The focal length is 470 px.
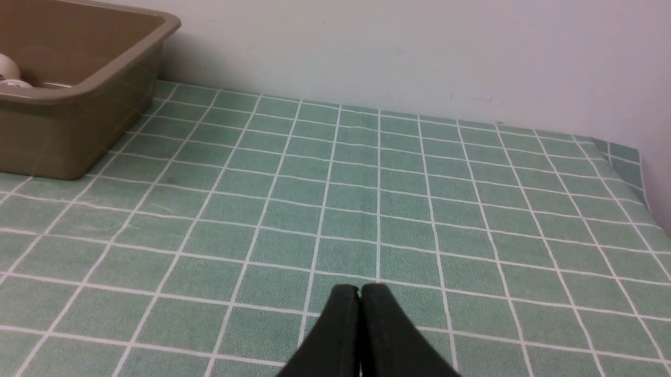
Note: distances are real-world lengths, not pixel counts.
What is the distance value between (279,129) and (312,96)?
9.2 centimetres

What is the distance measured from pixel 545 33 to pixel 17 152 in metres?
0.525

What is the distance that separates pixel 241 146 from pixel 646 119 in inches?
19.31

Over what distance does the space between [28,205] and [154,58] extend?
18.9 centimetres

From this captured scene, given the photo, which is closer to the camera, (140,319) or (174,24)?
(140,319)

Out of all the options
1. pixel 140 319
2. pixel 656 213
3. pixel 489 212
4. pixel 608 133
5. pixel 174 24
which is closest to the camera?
pixel 140 319

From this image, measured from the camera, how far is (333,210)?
1.330 feet

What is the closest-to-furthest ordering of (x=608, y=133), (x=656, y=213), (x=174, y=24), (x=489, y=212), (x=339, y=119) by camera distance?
(x=489, y=212) → (x=174, y=24) → (x=339, y=119) → (x=608, y=133) → (x=656, y=213)

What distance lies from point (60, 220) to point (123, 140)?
0.122 metres

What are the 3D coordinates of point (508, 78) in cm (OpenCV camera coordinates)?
(19.3, -14.0, 56.4)

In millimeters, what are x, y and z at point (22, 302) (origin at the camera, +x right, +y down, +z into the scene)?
(-196, 64, 289)

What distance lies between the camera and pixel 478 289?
0.350 metres

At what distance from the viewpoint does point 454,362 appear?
0.965ft

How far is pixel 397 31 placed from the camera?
0.535m

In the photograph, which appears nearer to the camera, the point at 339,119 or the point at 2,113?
the point at 2,113

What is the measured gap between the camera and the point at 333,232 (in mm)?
381

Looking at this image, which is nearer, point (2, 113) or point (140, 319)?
point (140, 319)

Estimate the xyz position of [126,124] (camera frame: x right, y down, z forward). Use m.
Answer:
(-0.210, -0.070, 0.456)

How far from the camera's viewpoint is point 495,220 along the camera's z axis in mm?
427

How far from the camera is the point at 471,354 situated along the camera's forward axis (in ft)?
0.988

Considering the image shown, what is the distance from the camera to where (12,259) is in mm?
316

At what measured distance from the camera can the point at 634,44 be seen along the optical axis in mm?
536

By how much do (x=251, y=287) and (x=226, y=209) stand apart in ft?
0.296
